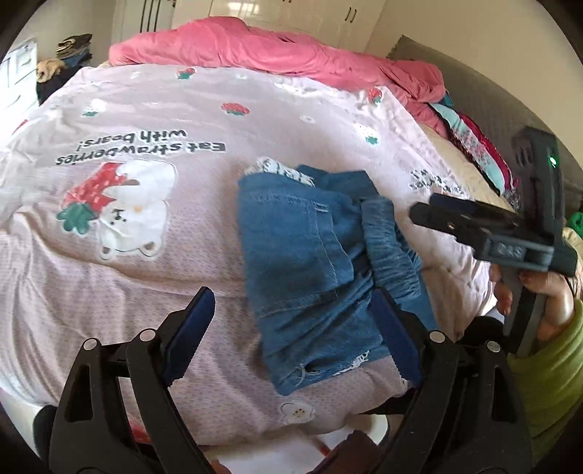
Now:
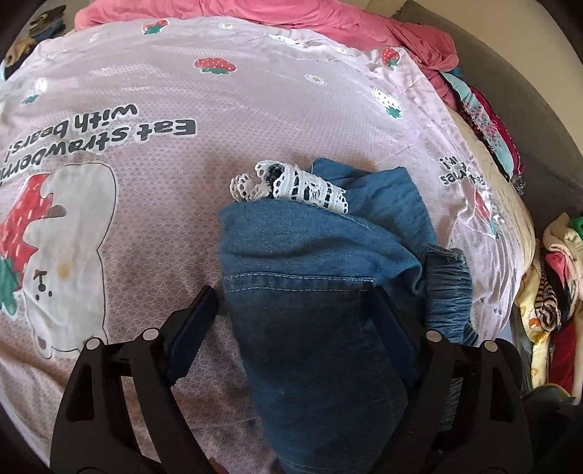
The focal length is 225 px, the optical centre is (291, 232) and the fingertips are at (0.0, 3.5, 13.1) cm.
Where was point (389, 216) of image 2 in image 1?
[341, 191]
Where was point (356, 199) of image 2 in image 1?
[321, 184]
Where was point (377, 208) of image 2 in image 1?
[335, 188]
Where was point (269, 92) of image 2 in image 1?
[273, 128]
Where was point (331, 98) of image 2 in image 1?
[319, 132]
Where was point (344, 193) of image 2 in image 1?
[312, 180]
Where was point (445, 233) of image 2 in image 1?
[405, 218]
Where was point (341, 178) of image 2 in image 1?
[314, 176]
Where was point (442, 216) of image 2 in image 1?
[404, 208]
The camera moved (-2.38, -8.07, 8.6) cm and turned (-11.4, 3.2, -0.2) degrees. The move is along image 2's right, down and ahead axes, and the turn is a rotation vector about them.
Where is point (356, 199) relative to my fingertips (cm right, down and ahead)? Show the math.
Same point in image 1: (321, 184)
Lens distortion: small
Corrected for the turn = (321, 184) rotated by (11.4, -3.2, 0.2) degrees = (310, 135)
Parallax in y = 135 - 199 = -64 px
Pixels from centre = 135 - 232 = -97 px
Depth = (focal length * move down - pixels from centre * move ahead) / parallax = (225 * (-8.07) - (-97) * 8.6) / (-64) = (-1815.75 - (-834.2)) / (-64) = -981.55 / (-64) = 15.3 cm
Right of the camera ≈ 4.6 cm
Down from the camera ≈ -2.4 cm
Offset = (right, down, depth) - fingertips = (4.6, -2.4, 15.3) - (0.0, 3.5, 13.1) = (4.6, -5.9, 2.2) cm
Would closing now pinch that exact spot? no
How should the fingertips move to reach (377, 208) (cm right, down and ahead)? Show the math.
Same point in image 1: (335, 188)
Lens distortion: small
Corrected for the turn = (335, 188) rotated by (11.4, -3.2, 0.2) degrees = (325, 140)
Parallax in y = 140 - 208 = -68 px
Pixels from centre = 140 - 232 = -92 px
Depth = (focal length * move down - pixels from centre * move ahead) / parallax = (225 * (-8.07) - (-92) * 8.6) / (-68) = (-1815.75 - (-791.2)) / (-68) = -1024.55 / (-68) = 15.1 cm
Right of the camera ≈ 6.1 cm
Down from the camera ≈ -1.7 cm
Offset = (right, down, depth) - fingertips = (6.1, -1.7, 15.1) - (0.0, 3.5, 13.1) = (6.1, -5.2, 2.0) cm
Would closing now pinch that exact spot? no
